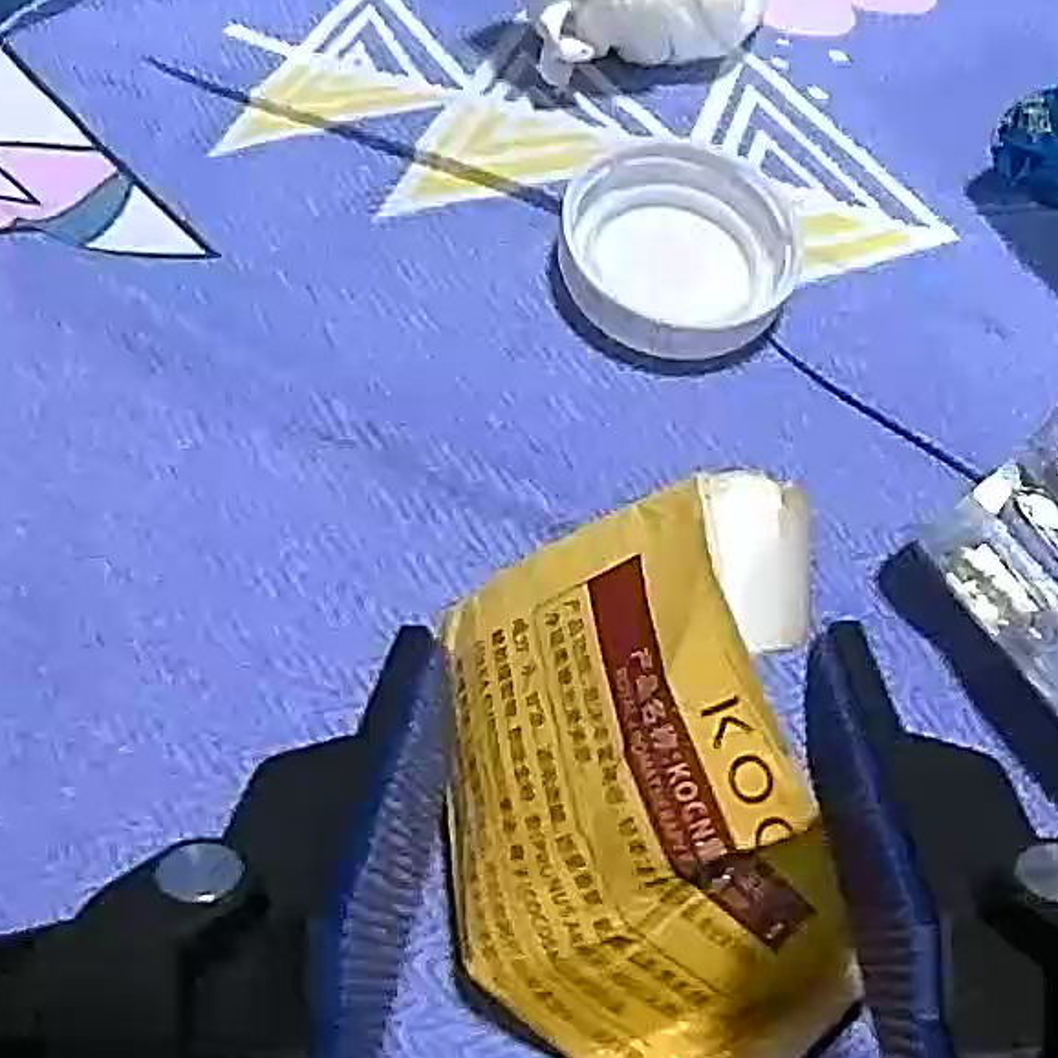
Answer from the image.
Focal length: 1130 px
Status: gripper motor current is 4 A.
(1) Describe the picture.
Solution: A gripper's dark jaws are on either side of a yellow packet with printed text, on a blue patterned cloth with a round white lid and other small items nearby.
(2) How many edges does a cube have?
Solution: A cube has 12 edges.
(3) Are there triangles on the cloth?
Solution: Yes, there are.
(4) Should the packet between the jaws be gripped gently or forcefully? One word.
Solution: Gently
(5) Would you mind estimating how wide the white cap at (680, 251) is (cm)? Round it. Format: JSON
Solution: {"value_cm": 4}
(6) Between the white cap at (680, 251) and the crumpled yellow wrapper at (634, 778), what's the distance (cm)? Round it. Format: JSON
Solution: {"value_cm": 10}
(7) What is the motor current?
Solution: 4 A
